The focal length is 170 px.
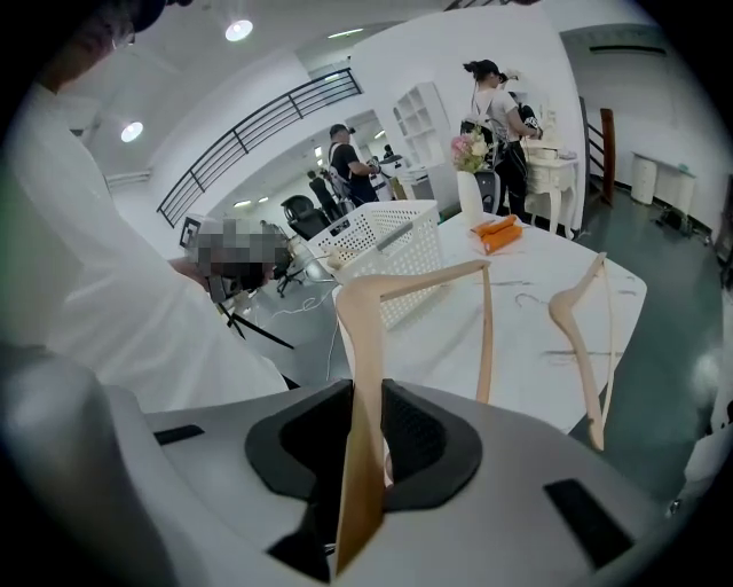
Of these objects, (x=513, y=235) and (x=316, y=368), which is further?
(x=316, y=368)

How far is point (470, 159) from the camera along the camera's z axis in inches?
15.17

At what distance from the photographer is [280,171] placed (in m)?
3.480

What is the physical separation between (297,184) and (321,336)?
414.0cm

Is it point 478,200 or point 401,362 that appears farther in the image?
point 478,200

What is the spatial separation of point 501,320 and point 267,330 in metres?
2.672

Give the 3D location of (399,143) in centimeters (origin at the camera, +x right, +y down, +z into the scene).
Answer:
(60.2, -292.0, 268.2)

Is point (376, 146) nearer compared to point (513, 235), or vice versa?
point (513, 235)

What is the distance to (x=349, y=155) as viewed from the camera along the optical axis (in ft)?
4.931

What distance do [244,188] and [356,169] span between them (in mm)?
3761

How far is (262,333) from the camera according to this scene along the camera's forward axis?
57.44 inches

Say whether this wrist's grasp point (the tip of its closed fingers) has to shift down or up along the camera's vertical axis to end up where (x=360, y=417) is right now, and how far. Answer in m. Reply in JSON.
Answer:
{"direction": "down", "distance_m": 0.028}

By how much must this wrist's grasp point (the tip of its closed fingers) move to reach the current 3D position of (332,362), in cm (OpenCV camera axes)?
(-29.2, 52.1, 129.7)

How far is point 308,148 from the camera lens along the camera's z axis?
131.67 inches

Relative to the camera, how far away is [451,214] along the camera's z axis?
2.204 m

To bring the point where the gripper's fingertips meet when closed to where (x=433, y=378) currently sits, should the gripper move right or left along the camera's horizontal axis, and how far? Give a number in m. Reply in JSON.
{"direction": "right", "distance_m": 0.127}

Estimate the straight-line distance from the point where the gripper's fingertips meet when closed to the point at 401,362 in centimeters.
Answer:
26.1

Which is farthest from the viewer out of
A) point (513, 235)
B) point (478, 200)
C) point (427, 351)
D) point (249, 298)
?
point (249, 298)

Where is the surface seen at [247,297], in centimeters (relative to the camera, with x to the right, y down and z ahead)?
(-294.4, 5.1, 376.2)

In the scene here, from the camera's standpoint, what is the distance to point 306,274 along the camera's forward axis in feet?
10.176

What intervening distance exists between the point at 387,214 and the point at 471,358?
1.451 ft

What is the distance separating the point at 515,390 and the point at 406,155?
386.2 centimetres

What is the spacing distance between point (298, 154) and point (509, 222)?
4.849m

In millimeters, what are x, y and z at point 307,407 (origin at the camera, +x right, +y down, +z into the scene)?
(-28, 52, 70)

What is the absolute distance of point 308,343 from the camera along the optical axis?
1.711 metres

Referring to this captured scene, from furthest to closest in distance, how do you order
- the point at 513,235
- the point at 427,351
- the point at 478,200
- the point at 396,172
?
the point at 396,172 > the point at 478,200 > the point at 513,235 > the point at 427,351

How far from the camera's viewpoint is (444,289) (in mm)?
427
